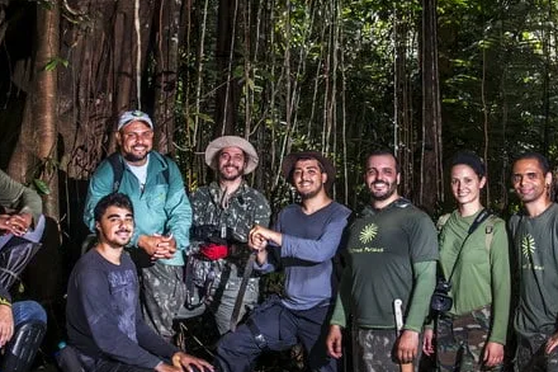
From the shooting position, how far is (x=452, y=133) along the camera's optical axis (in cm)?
906

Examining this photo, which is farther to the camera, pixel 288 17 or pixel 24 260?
pixel 288 17

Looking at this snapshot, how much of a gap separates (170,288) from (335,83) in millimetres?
1967

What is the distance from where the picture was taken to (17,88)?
618 cm

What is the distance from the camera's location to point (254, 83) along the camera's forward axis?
6270 mm

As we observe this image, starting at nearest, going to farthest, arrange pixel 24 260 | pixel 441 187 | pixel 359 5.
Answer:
pixel 24 260
pixel 441 187
pixel 359 5

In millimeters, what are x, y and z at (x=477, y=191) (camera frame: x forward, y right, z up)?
(4823, 936, -24)

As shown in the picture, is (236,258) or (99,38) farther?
(99,38)

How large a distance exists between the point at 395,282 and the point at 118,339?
1279 mm

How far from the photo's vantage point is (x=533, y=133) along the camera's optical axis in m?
8.98

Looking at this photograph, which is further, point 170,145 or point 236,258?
point 170,145

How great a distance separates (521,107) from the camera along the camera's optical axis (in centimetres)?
890

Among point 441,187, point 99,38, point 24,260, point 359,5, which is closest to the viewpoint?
point 24,260

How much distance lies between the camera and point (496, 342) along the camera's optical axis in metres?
4.67

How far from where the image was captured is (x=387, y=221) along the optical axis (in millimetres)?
4748

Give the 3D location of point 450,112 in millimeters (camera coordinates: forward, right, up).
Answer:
(9048, 1520, 652)

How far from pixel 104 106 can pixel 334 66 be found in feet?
4.55

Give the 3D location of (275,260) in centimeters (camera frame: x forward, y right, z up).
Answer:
(506, -2, -37)

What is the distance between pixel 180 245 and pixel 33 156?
117 cm

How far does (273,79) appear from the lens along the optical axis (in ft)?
20.6

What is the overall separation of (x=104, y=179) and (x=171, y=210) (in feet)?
1.19

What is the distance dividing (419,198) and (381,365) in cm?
257

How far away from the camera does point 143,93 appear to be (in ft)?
20.6
